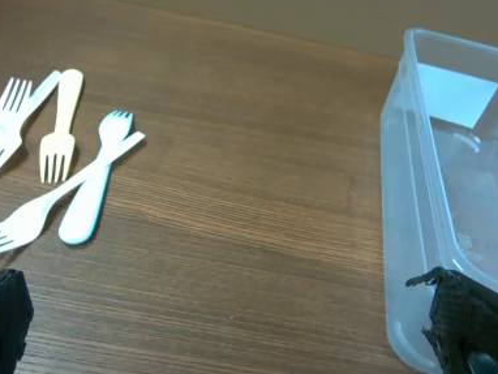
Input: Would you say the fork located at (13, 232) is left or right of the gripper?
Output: left
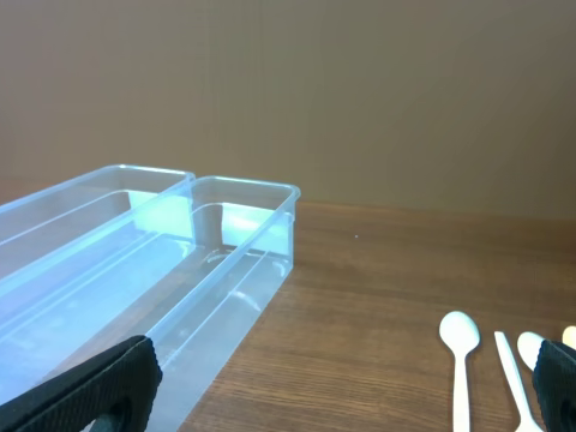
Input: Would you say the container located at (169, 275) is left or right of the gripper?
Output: left
